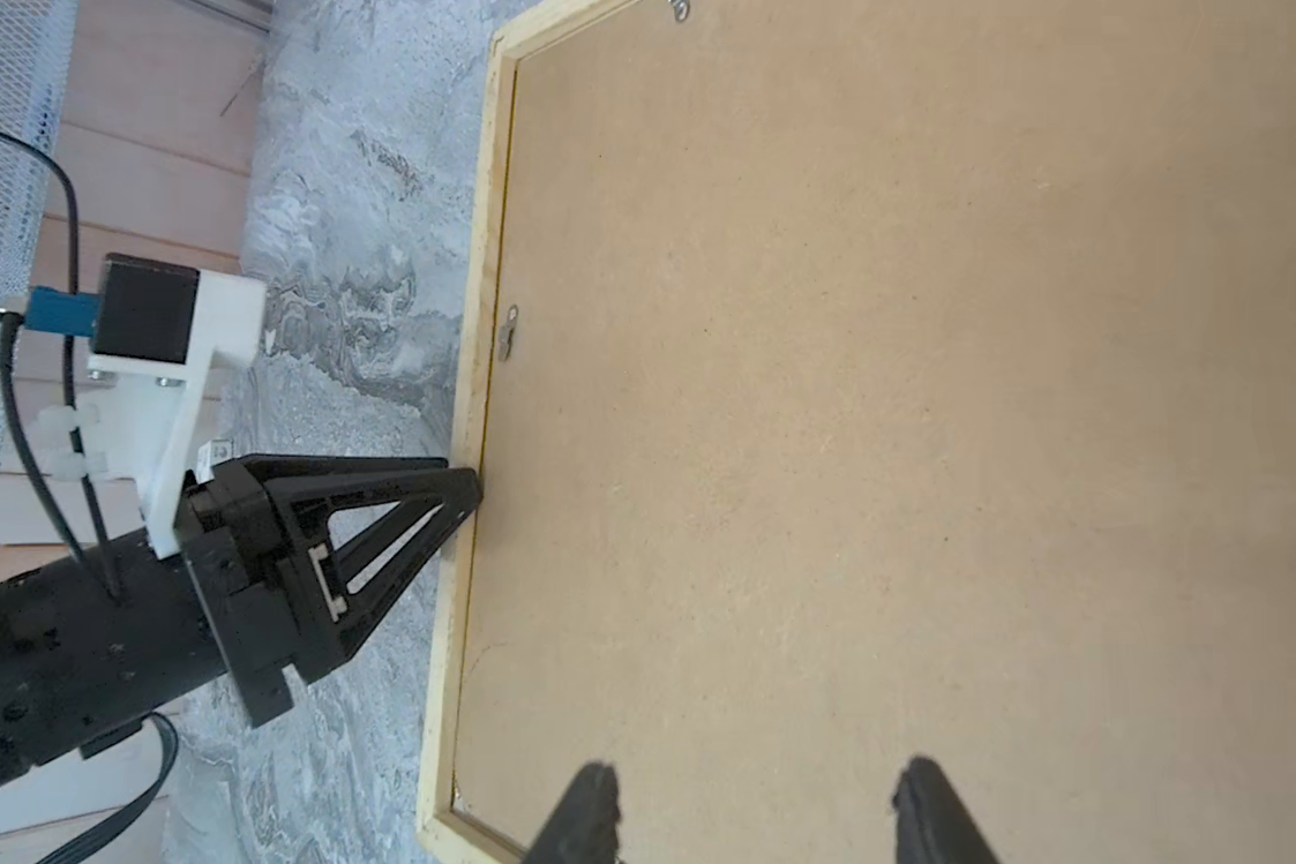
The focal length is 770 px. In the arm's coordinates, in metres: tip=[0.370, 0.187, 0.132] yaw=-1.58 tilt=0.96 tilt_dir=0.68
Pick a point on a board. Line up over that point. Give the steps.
Board: at (1203, 378)
Spot straight below the gripper: (1074, 681)
Offset right in the picture ≈ 0.033 m
Offset up in the picture ≈ 0.062 m
Picture right, in the arm's axes = (cos(yaw), sin(yaw)) = (cos(-1.58), sin(-1.58)) = (-0.009, -1.000)
Picture up, in the arm's axes = (-sin(yaw), cos(yaw)) = (1.000, -0.009)
Move = offset right * picture right + offset up * picture up = 0.033 * (-0.009, -1.000) + 0.062 * (1.000, -0.009) = (0.062, -0.034) m
Goal = tip + move = (0.370, 0.187) + (0.062, -0.034) = (0.432, 0.153) m
Distance to move = sqrt(0.062^2 + (-0.034)^2) = 0.071 m
Lined up before moving (within 0.02 m)? 0.071 >= 0.02, so no
